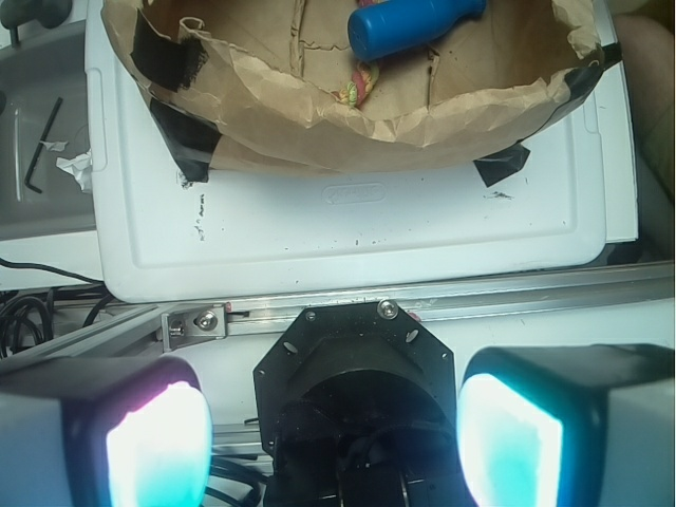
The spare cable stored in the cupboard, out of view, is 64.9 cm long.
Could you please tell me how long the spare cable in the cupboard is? 64.9 cm
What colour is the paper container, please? The paper container is brown.
Tell which is farther away: the spot at pixel <204, 281> or the spot at pixel <333, 121>. spot at pixel <204, 281>
Estimate depth: the white tray @ <359, 233>. Answer in centimeters. Number only. 28
I wonder if the point @ <412, 23> is further away from the camera than the aluminium rail @ <528, 297>. No
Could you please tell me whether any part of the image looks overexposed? Yes, the glowing areas on the two gripper fingers at the bottom are overexposed.
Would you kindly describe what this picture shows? A robot gripper's view looks down on a white plastic lid with an open brown paper container on it, holding a blue object and a piece of colourful rope, with metal rails and cables nearby.
